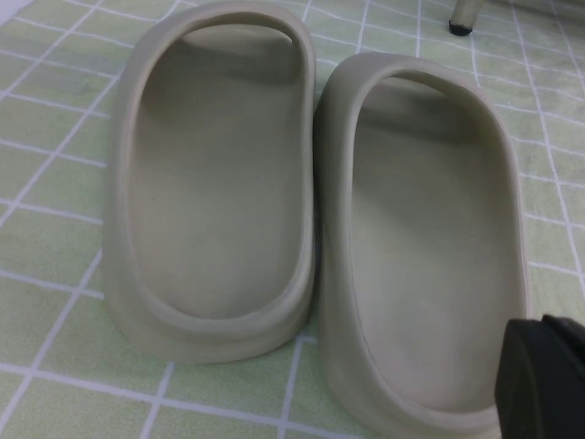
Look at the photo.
1. Guess how far the point at x=524, y=31 is from the lens. In m, please. Round it. Number only.
0.51
2. What distance separates the point at x=286, y=355 from the camera (m)? Round it. Number only.
0.23
3. What distance is the point at x=310, y=133 from the camera at (m)? Round it. Number only.
0.26
4. Depth to the point at x=298, y=116, please. In m, please. Round it. Number only.
0.28
5. Which is more close to camera, the point at x=369, y=66 or the point at x=90, y=139?
point at x=369, y=66
6. Tell me how far into the scene the point at x=94, y=211 sits, measured from the camera. In m, please. Round it. Number only.
0.27
7. What is the distance between the point at x=90, y=139 and the point at x=369, y=66, measured point to point (m)? Round it. Number only.
0.16
